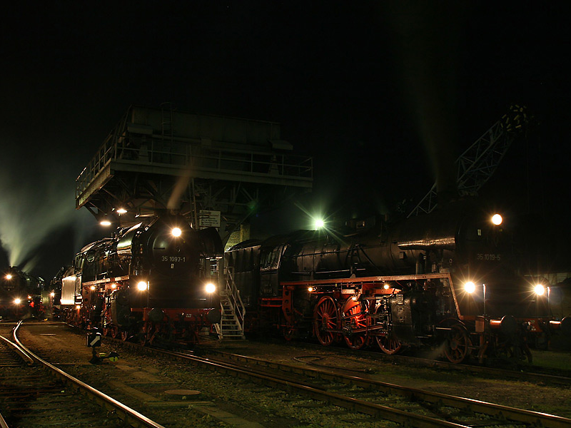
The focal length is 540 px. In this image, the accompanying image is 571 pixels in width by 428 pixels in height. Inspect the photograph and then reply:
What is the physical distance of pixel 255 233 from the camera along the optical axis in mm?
27951

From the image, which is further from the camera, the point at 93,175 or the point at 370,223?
the point at 93,175

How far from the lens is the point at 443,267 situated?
39.1 feet

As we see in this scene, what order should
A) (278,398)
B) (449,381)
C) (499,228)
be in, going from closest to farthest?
(278,398) → (449,381) → (499,228)

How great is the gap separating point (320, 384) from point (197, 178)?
596 inches

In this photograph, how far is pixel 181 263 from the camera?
1518 cm

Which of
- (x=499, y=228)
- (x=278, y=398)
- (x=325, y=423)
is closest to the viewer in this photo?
(x=325, y=423)

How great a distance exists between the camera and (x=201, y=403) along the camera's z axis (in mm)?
7702

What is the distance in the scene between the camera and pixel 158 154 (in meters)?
23.3

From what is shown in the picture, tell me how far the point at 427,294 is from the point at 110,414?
294 inches

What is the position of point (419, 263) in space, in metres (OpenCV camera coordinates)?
(3.13, 1.16, 12.62)

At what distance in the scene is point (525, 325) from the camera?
36.5 feet

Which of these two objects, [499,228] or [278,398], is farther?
[499,228]

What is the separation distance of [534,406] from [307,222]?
2297 cm

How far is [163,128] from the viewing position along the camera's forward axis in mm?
23758

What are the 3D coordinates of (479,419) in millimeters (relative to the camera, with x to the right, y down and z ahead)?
(2504, 2641, 6941)

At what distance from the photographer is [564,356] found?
14096 mm

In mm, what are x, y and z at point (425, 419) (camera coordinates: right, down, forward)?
(1635, 2393, 6287)

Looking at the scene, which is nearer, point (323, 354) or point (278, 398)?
point (278, 398)

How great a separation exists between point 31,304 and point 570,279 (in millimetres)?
32121

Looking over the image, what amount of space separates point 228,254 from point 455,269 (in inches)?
510

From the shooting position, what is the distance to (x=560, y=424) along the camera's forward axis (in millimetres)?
6184

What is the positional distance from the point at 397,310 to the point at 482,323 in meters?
2.02
